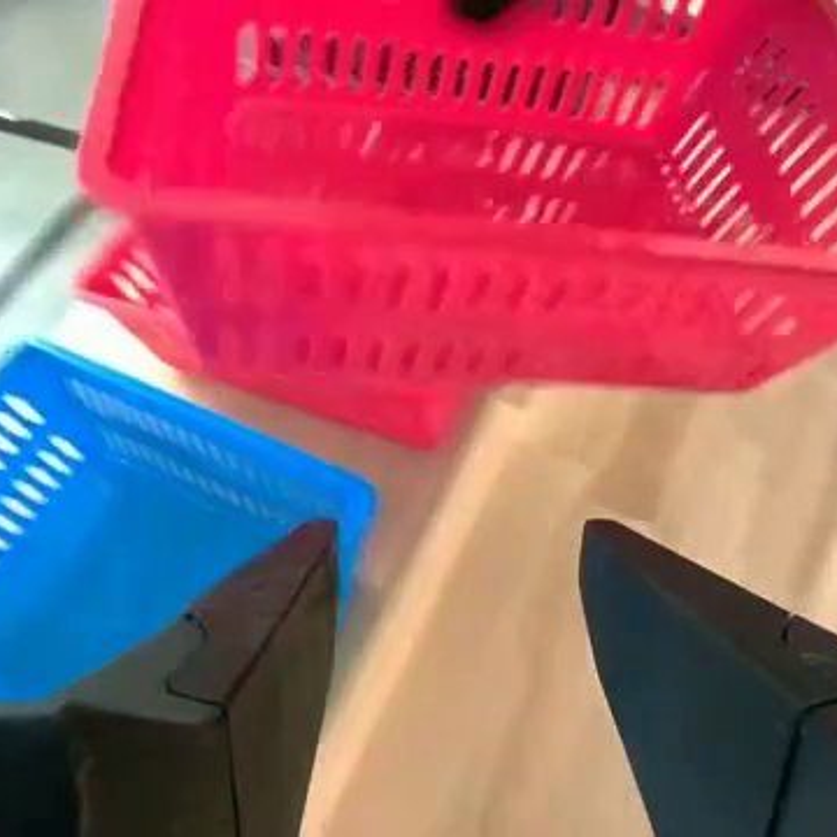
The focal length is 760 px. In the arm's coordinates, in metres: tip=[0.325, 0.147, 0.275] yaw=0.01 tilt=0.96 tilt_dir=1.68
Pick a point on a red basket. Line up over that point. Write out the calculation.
Red basket: at (403, 410)
Where the gripper would land: (523, 823)
Offset right in the image ~ -0.029 m
Offset up in the image ~ 0.111 m
Image right, in the arm's axes = (cos(yaw), sin(yaw)) = (cos(0.01), sin(0.01)) = (1.000, 0.010)
Image up, in the arm's axes = (-sin(yaw), cos(yaw)) = (-0.010, 1.000)
Move = offset right * image right + offset up * image up = -0.029 * (1.000, 0.010) + 0.111 * (-0.010, 1.000) = (-0.030, 0.111) m
Target = tip + move = (0.325, 0.147) + (-0.030, 0.111) = (0.295, 0.258) m
Length of the move = sqrt((-0.030)**2 + 0.111**2) = 0.115 m
Lined up before moving (within 0.02 m)? 0.115 >= 0.02, so no
